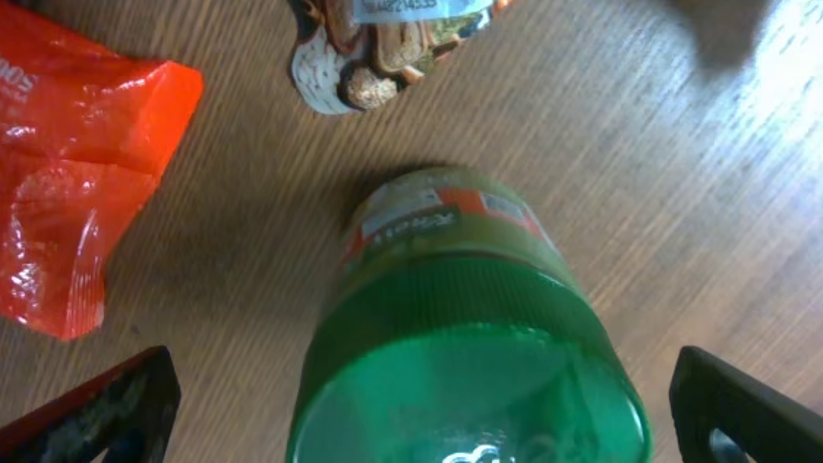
[request] lateral offset of the green-lidded jar seen at [464, 372] from the end effector's fingertips. Report lengths in mm. No need to be exact.
[reply] 6 right
[request] lateral offset of the crinkled snack bag seen at [76, 112] from the end effector's fingertips. Report lengths in mm. No need to be exact.
[reply] 88 left
[request] Determine if the end effector, advanced 20 millimeters along its pointing direction, would still be short of the crinkled snack bag seen at [76, 112].
[reply] Yep
[request] Where is the crinkled snack bag seen at [76, 112] vertically relative to where my hand is pointing, in the wrist camera image? Report lengths in mm. No need to be exact.
[reply] 42 up
